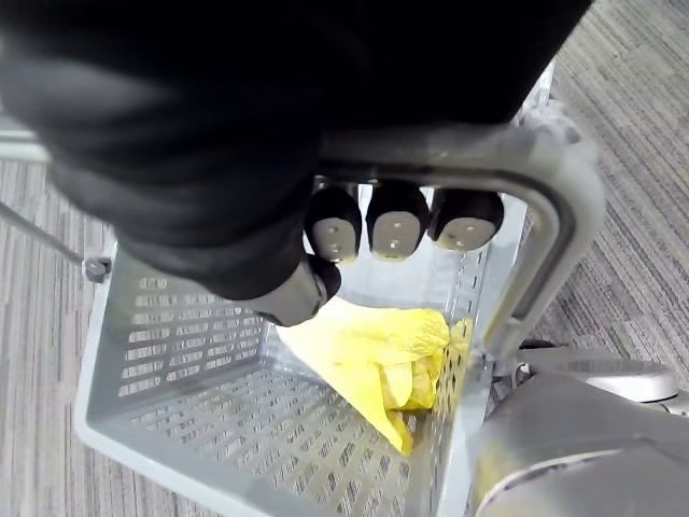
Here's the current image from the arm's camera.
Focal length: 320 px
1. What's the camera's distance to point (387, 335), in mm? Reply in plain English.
Point (387, 335) has a depth from the camera of 366 millimetres.
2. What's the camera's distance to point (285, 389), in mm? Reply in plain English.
Point (285, 389) has a depth from the camera of 370 millimetres.
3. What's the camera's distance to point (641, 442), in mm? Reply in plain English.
Point (641, 442) has a depth from the camera of 73 millimetres.
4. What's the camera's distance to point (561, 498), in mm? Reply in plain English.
Point (561, 498) has a depth from the camera of 65 millimetres.
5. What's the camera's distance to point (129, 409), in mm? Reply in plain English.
Point (129, 409) has a depth from the camera of 268 millimetres.
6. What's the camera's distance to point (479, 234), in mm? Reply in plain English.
Point (479, 234) has a depth from the camera of 90 millimetres.
